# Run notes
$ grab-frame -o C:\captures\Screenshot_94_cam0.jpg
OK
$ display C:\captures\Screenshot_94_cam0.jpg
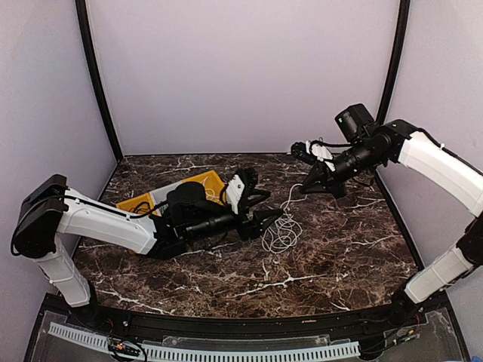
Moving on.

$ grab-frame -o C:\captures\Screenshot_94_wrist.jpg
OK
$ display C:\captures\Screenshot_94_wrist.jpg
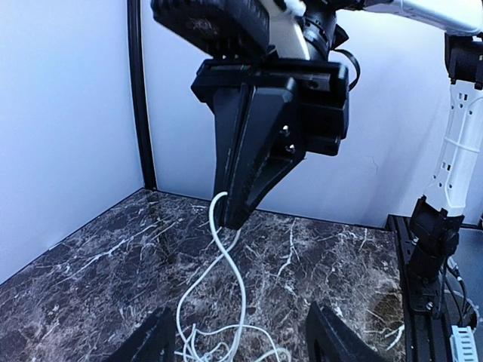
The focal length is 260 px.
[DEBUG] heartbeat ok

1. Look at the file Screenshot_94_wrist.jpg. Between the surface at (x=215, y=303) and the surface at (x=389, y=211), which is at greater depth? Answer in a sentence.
Between the surface at (x=215, y=303) and the surface at (x=389, y=211), the greater distance from the camera belongs to the surface at (x=389, y=211).
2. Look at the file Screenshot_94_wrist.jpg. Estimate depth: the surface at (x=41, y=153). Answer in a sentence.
The surface at (x=41, y=153) lies at roughly 47.1 cm from the camera.
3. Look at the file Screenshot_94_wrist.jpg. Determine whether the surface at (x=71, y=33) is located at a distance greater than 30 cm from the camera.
yep
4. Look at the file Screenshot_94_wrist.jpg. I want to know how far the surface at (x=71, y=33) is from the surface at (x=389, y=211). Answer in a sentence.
The real-world distance between the surface at (x=71, y=33) and the surface at (x=389, y=211) is approximately 90.2 cm.
